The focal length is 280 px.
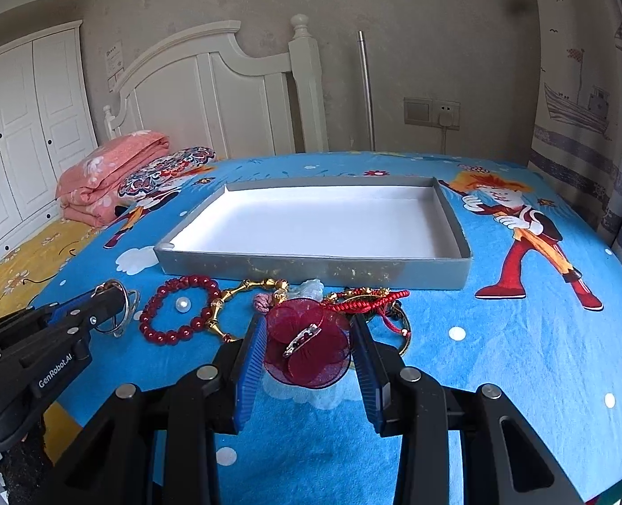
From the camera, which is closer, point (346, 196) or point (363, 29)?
point (346, 196)

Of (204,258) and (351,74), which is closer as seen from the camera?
(204,258)

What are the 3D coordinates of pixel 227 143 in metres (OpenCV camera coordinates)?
(-0.336, -0.442, 1.023)

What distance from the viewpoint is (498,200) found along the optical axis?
310mm

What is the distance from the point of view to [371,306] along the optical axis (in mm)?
175

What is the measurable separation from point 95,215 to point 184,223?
96.3 cm

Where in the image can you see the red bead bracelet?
(180, 312)

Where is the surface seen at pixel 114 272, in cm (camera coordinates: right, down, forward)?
(-24.4, 2.5, 28.0)

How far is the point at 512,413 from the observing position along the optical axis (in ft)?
0.165

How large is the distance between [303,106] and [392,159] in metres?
0.456

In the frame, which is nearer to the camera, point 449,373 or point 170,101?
point 449,373

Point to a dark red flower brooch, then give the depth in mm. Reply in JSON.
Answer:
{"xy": [304, 353], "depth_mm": 112}

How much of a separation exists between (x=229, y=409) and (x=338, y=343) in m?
0.059

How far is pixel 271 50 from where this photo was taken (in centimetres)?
76.9

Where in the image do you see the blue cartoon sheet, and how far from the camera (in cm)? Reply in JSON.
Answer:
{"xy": [505, 362], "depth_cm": 13.7}

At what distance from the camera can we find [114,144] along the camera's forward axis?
37.96 inches

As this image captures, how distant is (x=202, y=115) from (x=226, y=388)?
119.3 centimetres

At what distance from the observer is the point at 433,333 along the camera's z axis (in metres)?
0.169

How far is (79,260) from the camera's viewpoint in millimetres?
325

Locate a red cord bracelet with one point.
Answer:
(371, 299)

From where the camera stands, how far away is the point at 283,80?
0.779 metres
